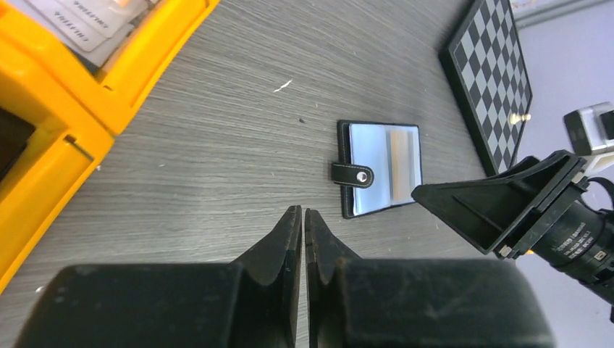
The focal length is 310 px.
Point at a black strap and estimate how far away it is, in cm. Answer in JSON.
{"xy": [352, 175], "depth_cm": 30.2}
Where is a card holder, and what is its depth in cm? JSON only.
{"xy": [373, 157], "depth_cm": 35.1}
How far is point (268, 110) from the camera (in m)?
0.272
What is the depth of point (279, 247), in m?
0.094
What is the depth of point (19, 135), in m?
0.157
